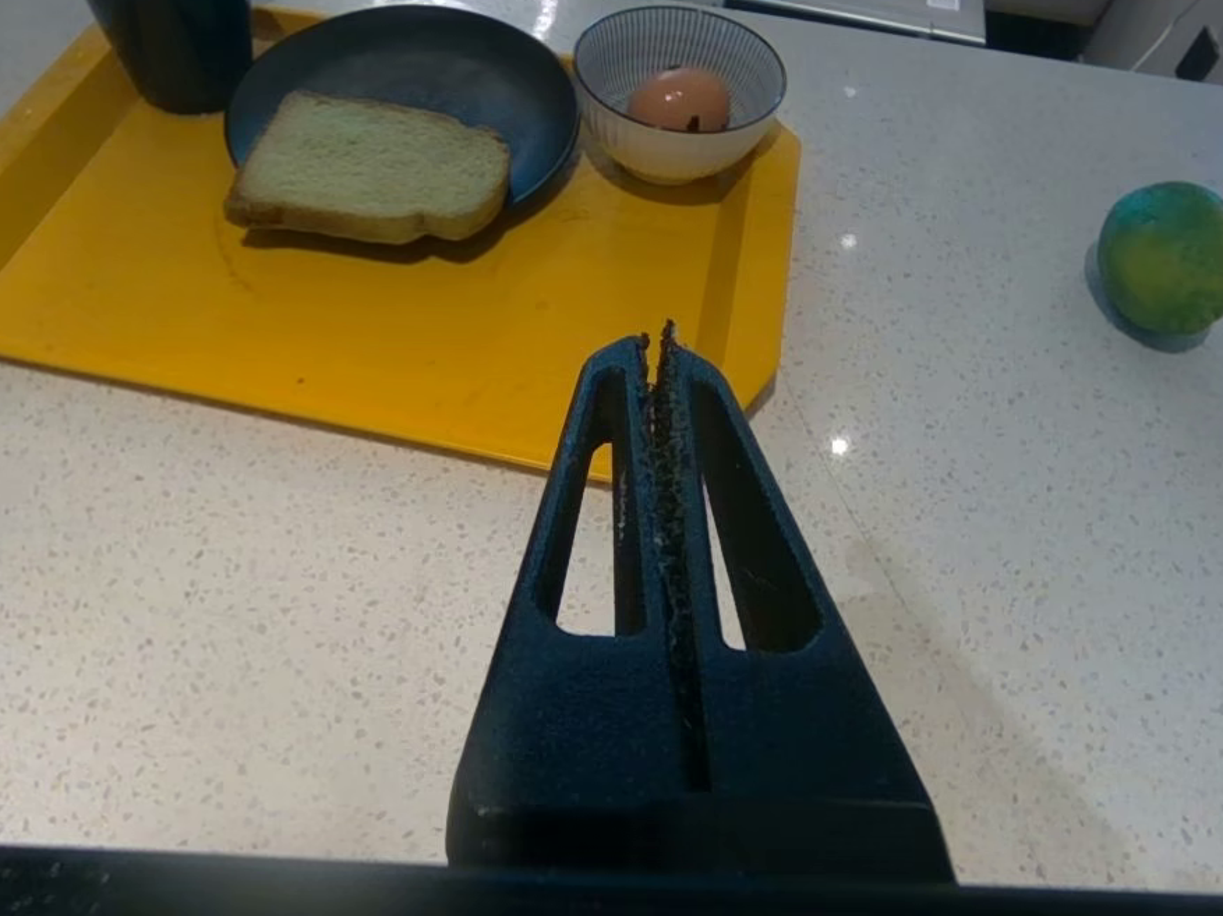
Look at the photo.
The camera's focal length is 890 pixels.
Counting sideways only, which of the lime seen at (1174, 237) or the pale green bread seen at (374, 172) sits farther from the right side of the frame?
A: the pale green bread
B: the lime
A

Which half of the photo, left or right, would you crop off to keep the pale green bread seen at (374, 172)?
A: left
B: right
B

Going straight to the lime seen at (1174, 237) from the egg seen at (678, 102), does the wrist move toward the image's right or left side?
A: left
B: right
B

